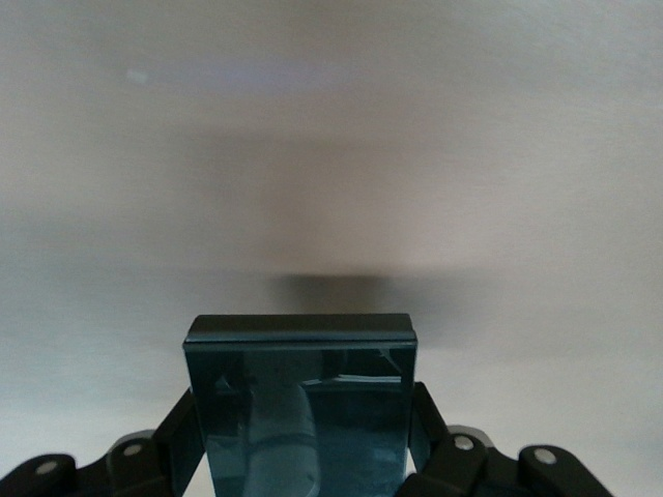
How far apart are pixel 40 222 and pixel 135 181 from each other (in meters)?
0.04

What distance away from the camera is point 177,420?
125mm

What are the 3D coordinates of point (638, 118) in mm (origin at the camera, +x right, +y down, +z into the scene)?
(85, -37, 111)

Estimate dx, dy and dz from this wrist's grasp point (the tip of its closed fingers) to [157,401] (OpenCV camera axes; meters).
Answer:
(-0.078, 0.016, 0.037)

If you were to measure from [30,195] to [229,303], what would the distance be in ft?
0.26

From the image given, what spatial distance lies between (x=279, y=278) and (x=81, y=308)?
0.09m

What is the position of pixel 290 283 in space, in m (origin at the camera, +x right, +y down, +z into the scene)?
(-0.016, 0.013, 0.152)

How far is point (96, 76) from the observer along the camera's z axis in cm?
11.3

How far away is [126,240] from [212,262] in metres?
0.03

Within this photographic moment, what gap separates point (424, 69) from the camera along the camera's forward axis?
4.24 inches

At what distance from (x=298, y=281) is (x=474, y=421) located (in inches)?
4.68

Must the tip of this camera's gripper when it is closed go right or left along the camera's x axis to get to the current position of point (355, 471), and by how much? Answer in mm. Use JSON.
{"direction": "right", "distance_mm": 18}

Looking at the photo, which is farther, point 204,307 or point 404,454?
point 204,307

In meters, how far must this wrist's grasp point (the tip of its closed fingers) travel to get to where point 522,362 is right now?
0.09

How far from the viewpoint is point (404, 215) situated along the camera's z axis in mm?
133

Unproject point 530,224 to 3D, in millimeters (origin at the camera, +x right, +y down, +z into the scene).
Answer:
(65, -9, 132)

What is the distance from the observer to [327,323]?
0.397 ft

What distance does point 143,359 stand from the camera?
18.3cm

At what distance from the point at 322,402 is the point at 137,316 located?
0.09 metres

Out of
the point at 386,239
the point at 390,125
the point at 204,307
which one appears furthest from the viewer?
the point at 204,307

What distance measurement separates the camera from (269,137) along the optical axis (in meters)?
0.12

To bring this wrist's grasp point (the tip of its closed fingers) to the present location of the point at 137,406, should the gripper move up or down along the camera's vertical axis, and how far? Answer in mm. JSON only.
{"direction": "down", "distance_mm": 21}

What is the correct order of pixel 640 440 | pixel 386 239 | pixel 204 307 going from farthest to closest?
pixel 640 440, pixel 204 307, pixel 386 239

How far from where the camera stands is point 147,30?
0.11m

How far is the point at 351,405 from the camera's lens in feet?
0.40

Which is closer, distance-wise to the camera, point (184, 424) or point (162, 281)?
point (184, 424)

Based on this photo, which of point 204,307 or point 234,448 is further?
point 204,307
